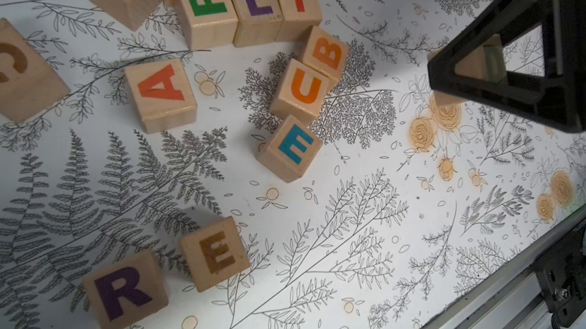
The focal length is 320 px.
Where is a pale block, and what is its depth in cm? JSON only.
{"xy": [212, 246], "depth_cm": 17.6}
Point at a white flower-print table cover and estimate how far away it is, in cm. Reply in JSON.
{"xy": [430, 191], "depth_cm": 28.6}
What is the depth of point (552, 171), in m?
0.367
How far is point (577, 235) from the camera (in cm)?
35.8
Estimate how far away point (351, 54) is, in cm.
27.1
